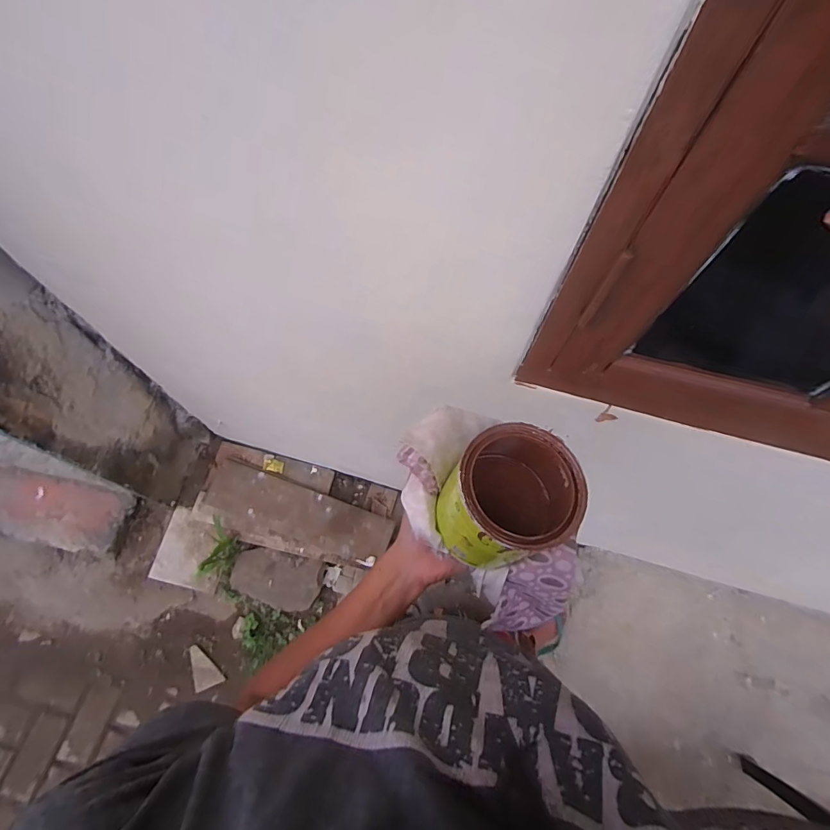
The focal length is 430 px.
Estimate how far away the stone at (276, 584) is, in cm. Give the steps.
Edge pixels: (232, 569), (320, 591)
Physical span: about 28.6 cm
Span in pixels = sqrt((320 - 232)^2 + (591 - 569)^2) = 91 px
Distance = focal length * physical span / span in pixels = 430 * 28.6 / 91 = 135.1 cm
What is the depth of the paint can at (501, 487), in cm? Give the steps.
Edge pixels: (436, 499), (587, 499)
Physical span: about 13.7 cm
Span in pixels = 587 - 436 = 151 px
Distance = focal length * physical span / span in pixels = 430 * 13.7 / 151 = 39.0 cm
